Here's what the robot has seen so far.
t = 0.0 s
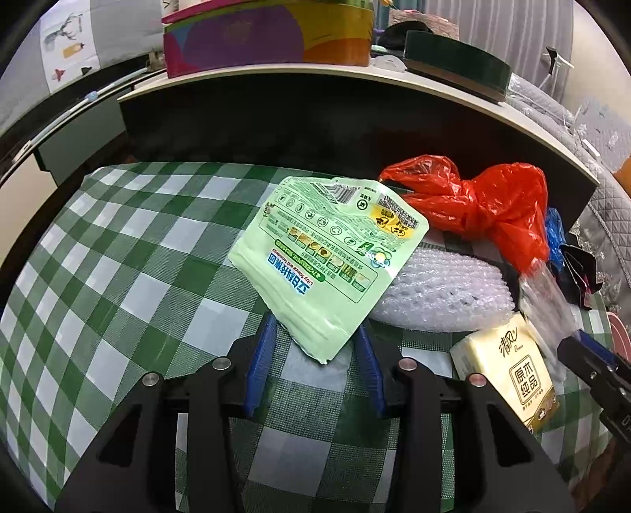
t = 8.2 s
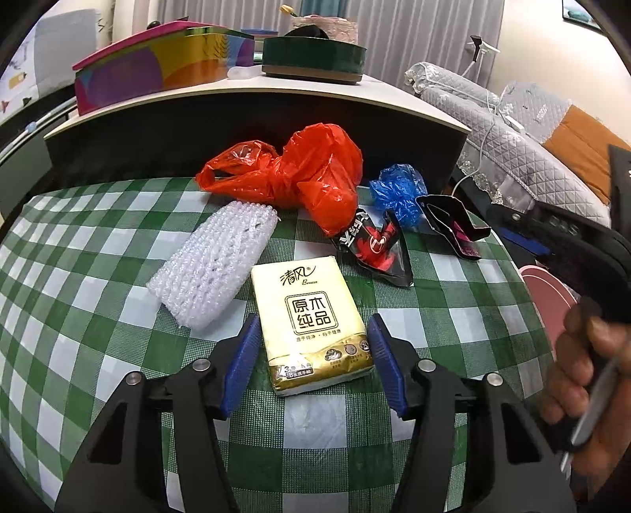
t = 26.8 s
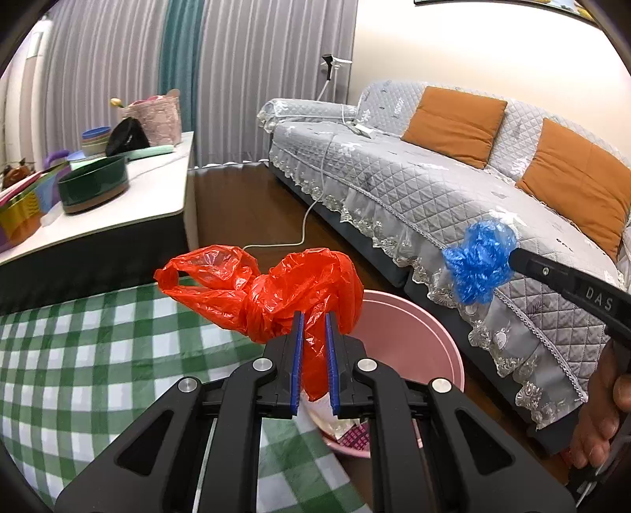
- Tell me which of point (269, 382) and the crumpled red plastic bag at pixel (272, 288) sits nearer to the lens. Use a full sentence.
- Looking at point (269, 382) and the crumpled red plastic bag at pixel (272, 288), what sits nearer the lens is point (269, 382).
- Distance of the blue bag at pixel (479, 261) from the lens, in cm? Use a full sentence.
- Measured from the camera, the blue bag at pixel (479, 261) is 15.3 cm away.
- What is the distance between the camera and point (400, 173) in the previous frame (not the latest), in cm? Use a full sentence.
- The picture puts point (400, 173) in the previous frame (not the latest) at a depth of 22.1 cm.
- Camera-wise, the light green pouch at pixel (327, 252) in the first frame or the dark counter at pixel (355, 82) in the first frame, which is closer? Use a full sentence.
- Between the light green pouch at pixel (327, 252) in the first frame and the dark counter at pixel (355, 82) in the first frame, the one that comes first in depth is the light green pouch.
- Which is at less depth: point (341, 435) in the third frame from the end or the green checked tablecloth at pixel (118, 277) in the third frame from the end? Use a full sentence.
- Comparing how far point (341, 435) in the third frame from the end and the green checked tablecloth at pixel (118, 277) in the third frame from the end are from the camera, the nearer is point (341, 435) in the third frame from the end.
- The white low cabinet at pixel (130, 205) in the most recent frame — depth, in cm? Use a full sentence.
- The z-distance from the camera to the white low cabinet at pixel (130, 205) in the most recent frame is 25.9 cm.
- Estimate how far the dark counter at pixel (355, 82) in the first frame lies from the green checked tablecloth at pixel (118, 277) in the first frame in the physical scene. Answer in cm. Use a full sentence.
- Taking depth into account, the green checked tablecloth at pixel (118, 277) in the first frame and the dark counter at pixel (355, 82) in the first frame are 23.2 cm apart.
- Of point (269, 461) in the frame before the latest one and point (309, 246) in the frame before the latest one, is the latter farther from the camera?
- Yes.
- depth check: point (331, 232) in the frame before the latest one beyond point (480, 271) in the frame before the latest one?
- No.
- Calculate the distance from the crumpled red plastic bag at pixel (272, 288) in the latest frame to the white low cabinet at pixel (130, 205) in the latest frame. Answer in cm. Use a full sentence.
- The 3D distance between the crumpled red plastic bag at pixel (272, 288) in the latest frame and the white low cabinet at pixel (130, 205) in the latest frame comes to 27.9 cm.
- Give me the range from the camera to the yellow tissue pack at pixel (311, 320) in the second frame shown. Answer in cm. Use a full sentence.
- From the look of it, the yellow tissue pack at pixel (311, 320) in the second frame shown is 11.6 cm from the camera.
